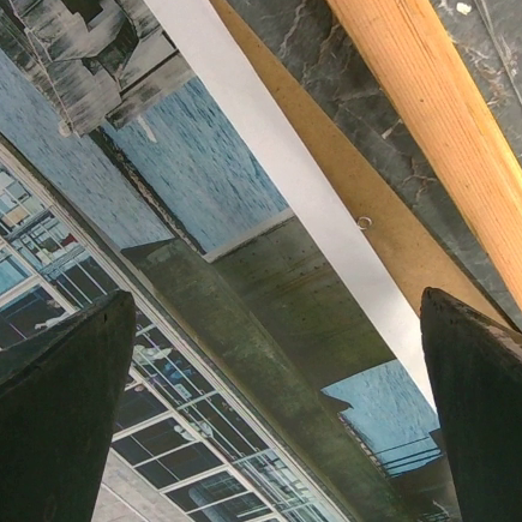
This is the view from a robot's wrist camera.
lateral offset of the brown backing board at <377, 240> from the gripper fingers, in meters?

Right by 0.031 m.

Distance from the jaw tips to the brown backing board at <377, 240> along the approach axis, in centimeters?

About 1.9 cm.

